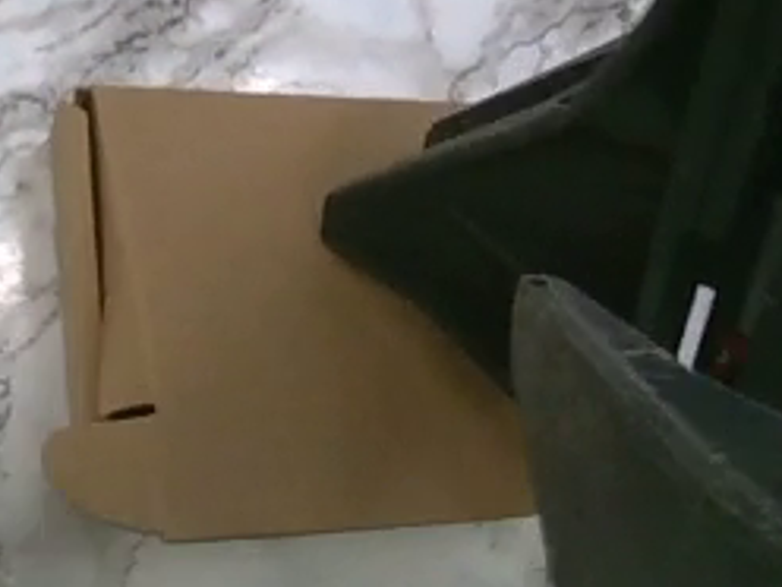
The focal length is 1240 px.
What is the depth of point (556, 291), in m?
0.14
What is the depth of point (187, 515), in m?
0.22
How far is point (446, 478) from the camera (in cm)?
25.3
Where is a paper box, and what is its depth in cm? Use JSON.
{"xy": [269, 358], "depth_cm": 24.3}
